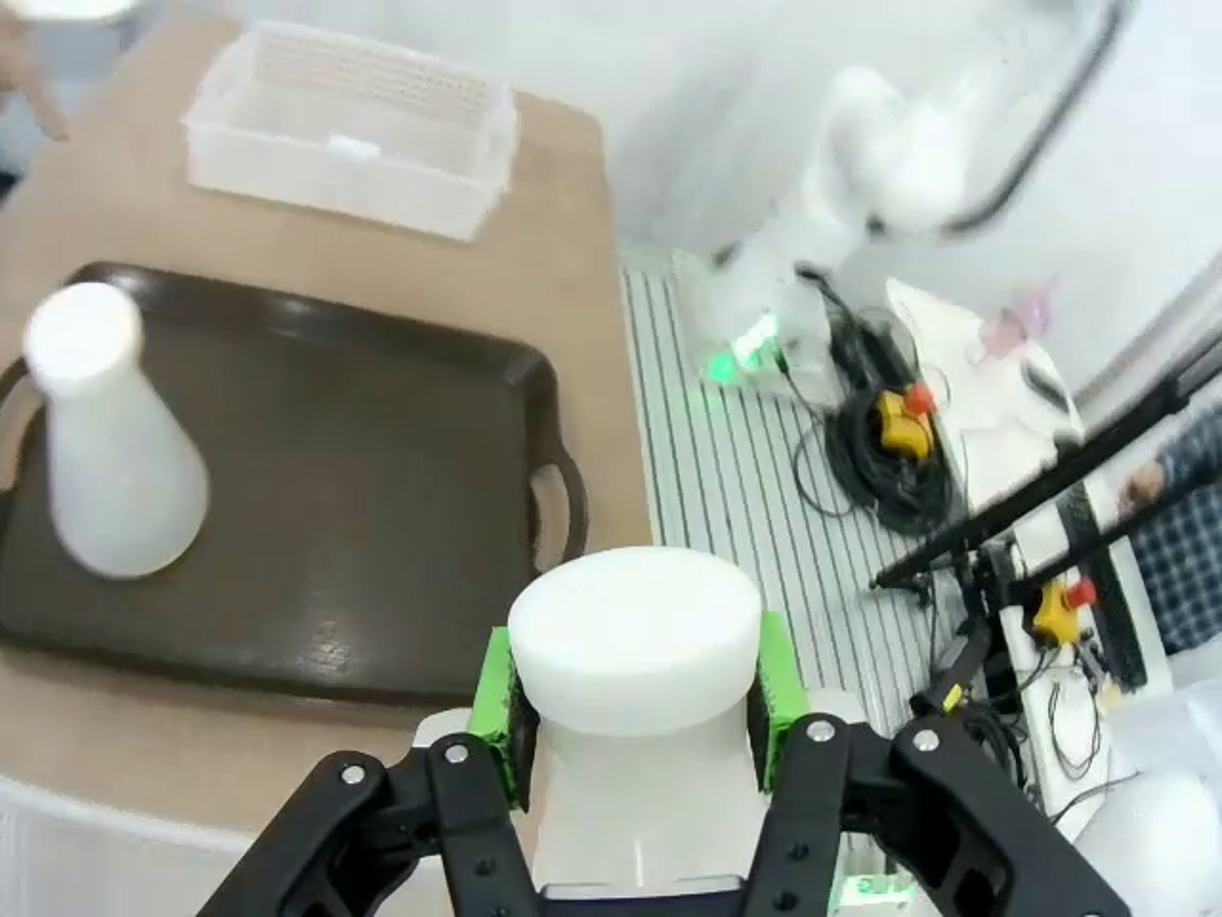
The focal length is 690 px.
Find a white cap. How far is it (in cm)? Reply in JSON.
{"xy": [634, 640], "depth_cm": 12.0}
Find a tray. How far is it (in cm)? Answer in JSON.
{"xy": [375, 444], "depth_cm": 45.9}
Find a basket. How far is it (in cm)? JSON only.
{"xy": [308, 115], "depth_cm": 59.6}
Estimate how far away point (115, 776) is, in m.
0.284
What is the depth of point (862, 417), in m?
0.912
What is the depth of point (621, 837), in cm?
12.6
